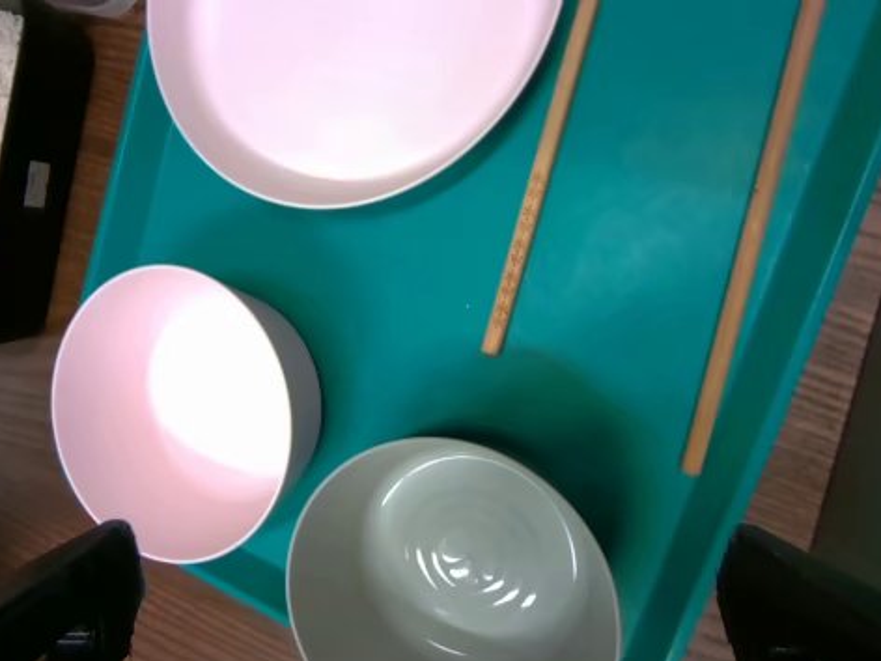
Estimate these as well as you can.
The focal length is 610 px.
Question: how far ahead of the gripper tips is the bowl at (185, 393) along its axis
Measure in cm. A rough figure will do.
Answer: 18 cm

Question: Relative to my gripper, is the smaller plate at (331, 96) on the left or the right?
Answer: Left

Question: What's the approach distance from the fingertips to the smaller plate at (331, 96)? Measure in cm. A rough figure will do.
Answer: 21 cm

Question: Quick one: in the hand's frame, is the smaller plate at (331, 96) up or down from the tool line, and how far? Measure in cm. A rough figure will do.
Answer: Up: 6 cm

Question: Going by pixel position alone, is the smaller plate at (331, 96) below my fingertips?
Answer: No

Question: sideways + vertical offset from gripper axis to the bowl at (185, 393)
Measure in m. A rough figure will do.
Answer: Left: 0.12 m and down: 0.08 m

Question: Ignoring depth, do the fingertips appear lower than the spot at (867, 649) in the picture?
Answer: No

